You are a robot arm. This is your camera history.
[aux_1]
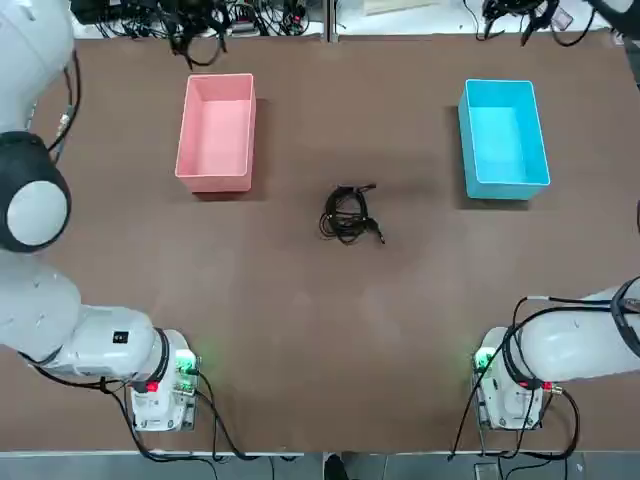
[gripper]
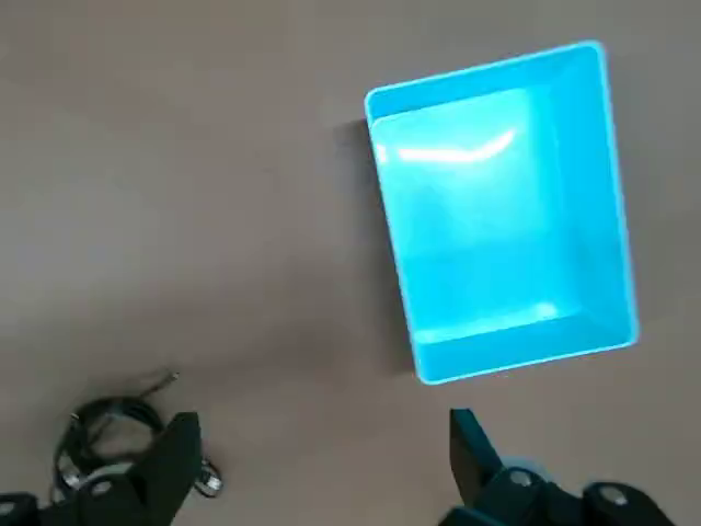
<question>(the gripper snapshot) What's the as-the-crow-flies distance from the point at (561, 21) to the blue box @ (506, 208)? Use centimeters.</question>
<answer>23.1cm.</answer>
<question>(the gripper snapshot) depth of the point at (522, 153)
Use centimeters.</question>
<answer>52.9cm.</answer>
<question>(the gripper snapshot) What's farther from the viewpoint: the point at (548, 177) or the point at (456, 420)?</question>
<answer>The point at (548, 177).</answer>
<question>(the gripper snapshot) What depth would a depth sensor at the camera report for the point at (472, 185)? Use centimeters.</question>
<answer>53.5cm.</answer>
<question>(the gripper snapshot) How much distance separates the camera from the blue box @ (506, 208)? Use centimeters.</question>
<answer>53.9cm.</answer>
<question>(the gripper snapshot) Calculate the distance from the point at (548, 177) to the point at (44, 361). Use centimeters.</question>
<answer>71.6cm.</answer>
